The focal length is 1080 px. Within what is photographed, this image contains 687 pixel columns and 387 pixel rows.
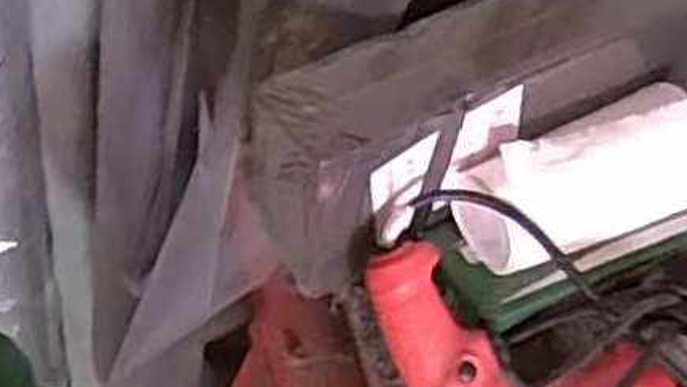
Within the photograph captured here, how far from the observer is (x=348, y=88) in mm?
589

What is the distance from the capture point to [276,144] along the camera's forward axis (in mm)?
586

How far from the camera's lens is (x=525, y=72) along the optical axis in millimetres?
609

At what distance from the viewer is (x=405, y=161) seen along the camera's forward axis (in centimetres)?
60.1

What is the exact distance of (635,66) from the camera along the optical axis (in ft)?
2.192

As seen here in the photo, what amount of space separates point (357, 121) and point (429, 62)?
61mm

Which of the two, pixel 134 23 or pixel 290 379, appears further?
pixel 134 23

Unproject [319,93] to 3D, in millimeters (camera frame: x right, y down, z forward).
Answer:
(-13, -54, 580)

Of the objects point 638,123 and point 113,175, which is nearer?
point 638,123

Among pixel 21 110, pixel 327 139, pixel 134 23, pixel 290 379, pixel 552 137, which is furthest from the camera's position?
pixel 21 110

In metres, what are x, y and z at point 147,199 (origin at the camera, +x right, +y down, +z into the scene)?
(-0.165, 0.005, 0.923)

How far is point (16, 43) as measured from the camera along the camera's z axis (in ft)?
2.927

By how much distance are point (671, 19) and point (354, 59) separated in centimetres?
20.1

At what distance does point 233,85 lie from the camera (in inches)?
35.93

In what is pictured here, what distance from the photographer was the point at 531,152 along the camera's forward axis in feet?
2.047

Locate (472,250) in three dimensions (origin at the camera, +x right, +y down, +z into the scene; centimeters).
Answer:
(7.9, 3.5, 65.9)

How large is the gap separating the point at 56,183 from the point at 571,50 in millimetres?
519

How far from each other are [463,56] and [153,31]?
1.065ft

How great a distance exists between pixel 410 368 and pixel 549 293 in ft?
0.335

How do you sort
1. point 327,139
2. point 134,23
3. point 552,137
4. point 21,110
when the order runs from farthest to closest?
point 21,110, point 134,23, point 552,137, point 327,139

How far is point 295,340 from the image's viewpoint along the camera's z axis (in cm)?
76.5

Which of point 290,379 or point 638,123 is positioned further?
point 290,379

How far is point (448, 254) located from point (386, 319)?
0.081 m
